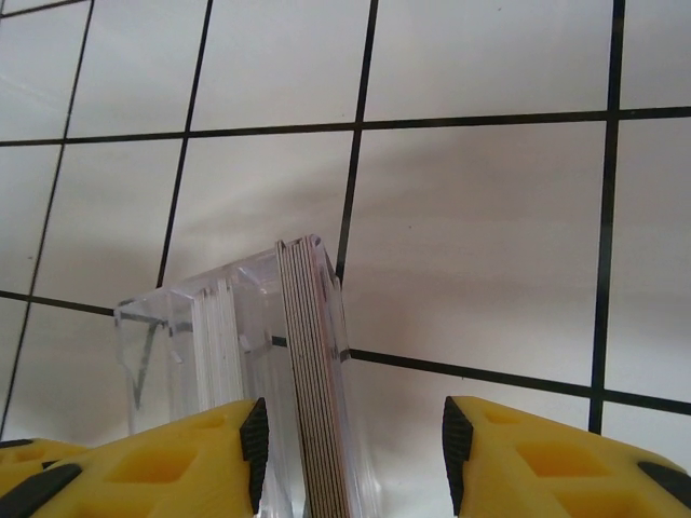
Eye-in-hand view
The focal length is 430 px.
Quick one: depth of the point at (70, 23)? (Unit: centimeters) about 28.2 cm
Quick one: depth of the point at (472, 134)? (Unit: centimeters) about 17.3 cm
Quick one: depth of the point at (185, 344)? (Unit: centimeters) about 20.7 cm
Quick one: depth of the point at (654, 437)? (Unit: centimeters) about 13.6 cm
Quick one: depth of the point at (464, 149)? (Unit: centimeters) about 17.3 cm
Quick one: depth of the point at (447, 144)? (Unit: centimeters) about 17.6 cm
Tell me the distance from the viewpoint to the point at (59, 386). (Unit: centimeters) about 23.6 cm
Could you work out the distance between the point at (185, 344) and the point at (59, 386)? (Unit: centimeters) about 9.1 cm
